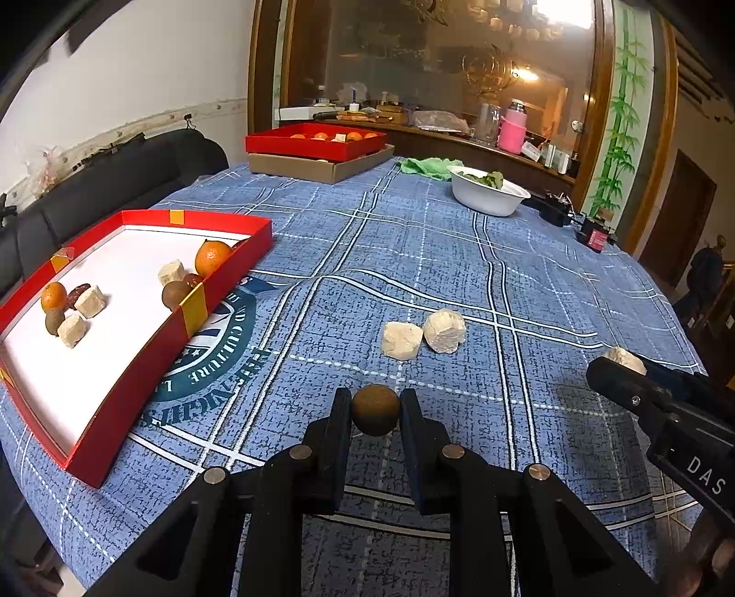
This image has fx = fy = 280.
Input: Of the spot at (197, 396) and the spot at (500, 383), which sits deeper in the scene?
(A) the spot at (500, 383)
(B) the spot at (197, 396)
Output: A
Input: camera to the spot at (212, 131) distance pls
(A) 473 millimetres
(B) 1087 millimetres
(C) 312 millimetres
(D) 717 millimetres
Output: B
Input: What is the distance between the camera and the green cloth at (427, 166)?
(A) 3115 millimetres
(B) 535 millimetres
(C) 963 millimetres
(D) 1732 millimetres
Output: B
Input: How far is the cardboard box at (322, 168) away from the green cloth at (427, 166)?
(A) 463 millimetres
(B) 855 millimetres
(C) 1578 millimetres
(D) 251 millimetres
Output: D
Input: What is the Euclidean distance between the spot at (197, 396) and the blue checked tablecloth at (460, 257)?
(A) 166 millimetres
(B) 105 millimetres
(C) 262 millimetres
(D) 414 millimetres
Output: C
